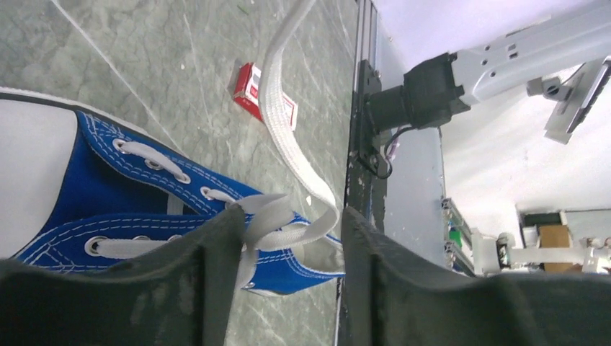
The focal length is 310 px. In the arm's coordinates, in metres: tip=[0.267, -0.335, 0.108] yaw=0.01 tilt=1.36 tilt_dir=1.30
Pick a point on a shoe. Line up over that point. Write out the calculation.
Shoe: pixel (104, 194)
Spot straight below the gripper: (173, 230)
Gap right in the image ≈ -0.061 m
Gap up in the image ≈ 0.004 m
Image right, in the arm's axes = (cos(yaw), sin(yaw)) = (cos(0.01), sin(0.01)) = (1.000, 0.010)
Image up, in the arm's axes = (-sin(yaw), cos(yaw)) = (-0.010, 1.000)
Move = gap right · image right + gap up · image up = -0.061 · (1.000, 0.010) + 0.004 · (-0.010, 1.000) = (-0.061, 0.003) m
Target = tip + move = (0.267, -0.335) + (-0.061, 0.003) = (0.206, -0.332) m
Distance to move = √((-0.061)² + 0.003²) = 0.061 m
Lined up before moving (within 0.02 m)? 0.061 ≥ 0.02, so no
